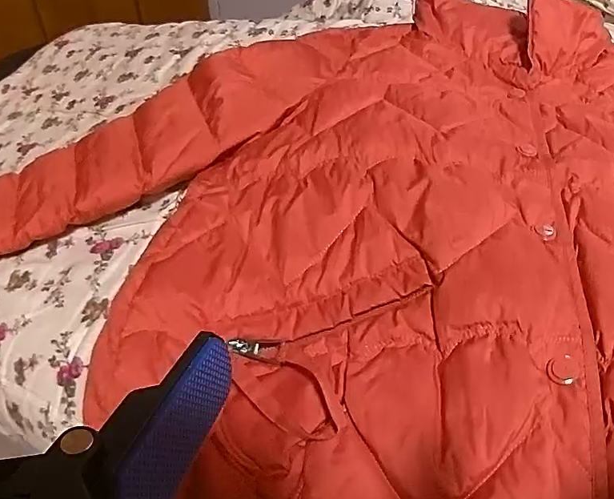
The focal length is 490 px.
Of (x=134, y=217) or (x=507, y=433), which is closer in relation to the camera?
(x=507, y=433)

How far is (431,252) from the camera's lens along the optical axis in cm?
27.2

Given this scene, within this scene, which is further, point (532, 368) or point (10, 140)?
point (10, 140)

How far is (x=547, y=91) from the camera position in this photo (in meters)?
0.400

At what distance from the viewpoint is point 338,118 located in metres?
0.387

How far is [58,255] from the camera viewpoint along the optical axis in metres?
0.385

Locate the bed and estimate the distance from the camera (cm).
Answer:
(34,307), 34.5 cm

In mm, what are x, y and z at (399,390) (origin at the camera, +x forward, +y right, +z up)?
(223, 41, -66)

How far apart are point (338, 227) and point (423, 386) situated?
122 millimetres

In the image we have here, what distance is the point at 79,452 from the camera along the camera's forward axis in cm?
7.4

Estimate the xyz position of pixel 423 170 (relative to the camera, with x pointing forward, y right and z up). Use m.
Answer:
(0.320, 0.077, 0.053)

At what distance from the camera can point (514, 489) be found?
7.11 inches

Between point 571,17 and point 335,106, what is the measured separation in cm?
28.3

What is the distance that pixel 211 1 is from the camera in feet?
5.607

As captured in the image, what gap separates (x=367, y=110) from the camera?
0.389 metres

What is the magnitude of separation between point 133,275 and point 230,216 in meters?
0.079

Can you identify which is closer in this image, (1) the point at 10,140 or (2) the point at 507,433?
(2) the point at 507,433

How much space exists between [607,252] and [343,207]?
167mm
